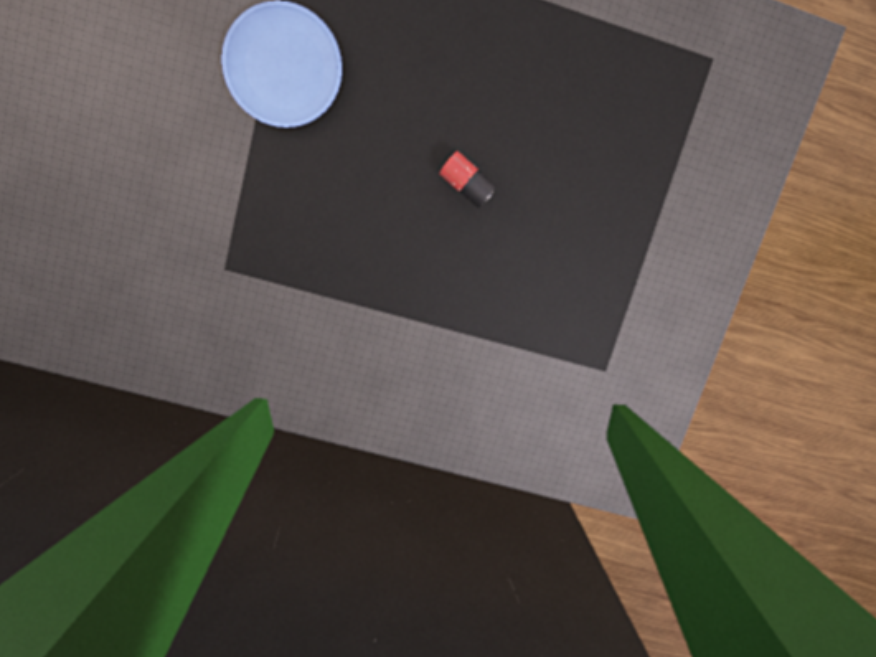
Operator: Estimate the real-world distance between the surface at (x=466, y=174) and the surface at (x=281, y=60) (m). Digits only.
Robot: 0.248
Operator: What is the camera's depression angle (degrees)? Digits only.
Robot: 77
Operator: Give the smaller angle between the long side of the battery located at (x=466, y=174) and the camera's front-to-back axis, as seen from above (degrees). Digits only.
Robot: 48
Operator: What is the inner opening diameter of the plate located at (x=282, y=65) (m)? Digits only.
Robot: 0.123
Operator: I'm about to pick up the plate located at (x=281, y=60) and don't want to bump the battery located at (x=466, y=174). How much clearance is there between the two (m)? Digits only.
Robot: 0.146
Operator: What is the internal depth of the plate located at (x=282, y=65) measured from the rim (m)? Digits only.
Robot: 0.008
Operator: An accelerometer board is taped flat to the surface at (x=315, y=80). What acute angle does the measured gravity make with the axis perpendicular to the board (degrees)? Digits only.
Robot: 2
